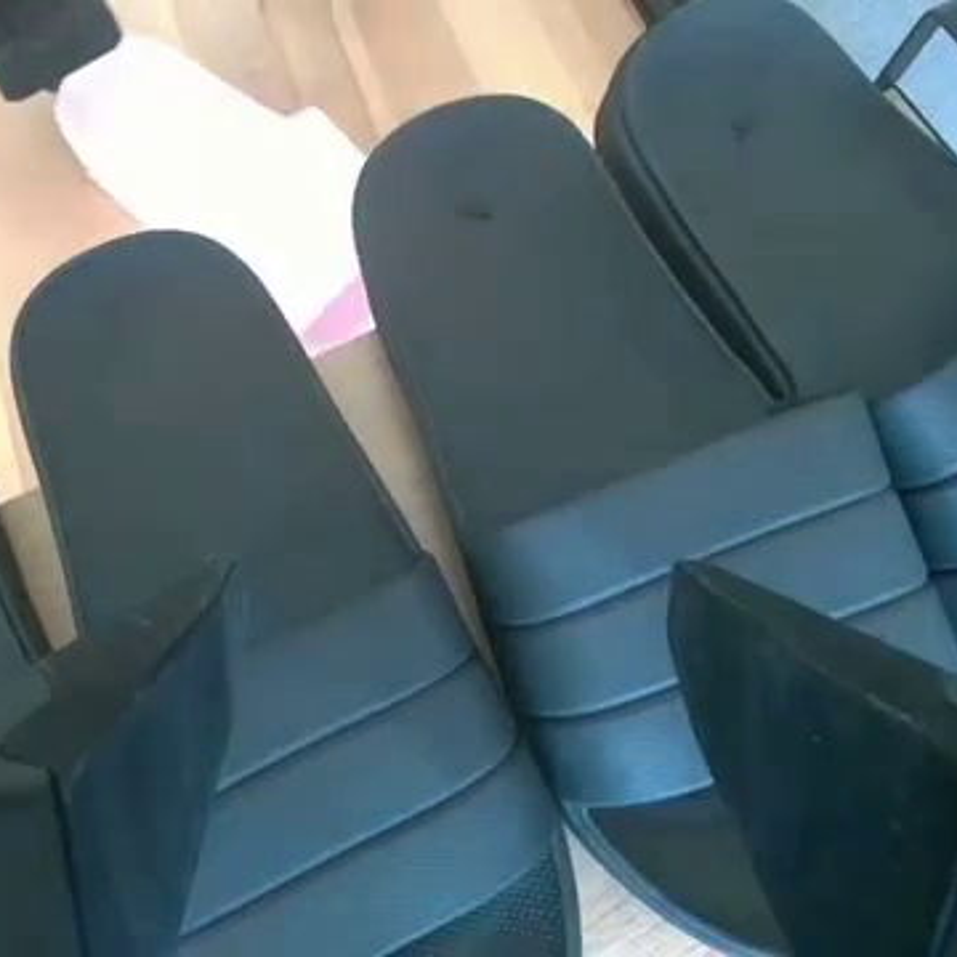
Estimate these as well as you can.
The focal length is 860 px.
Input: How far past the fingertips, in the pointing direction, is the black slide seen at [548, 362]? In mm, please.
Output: Approx. 122 millimetres
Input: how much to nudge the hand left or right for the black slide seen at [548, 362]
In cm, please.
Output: Right: 3.5 centimetres
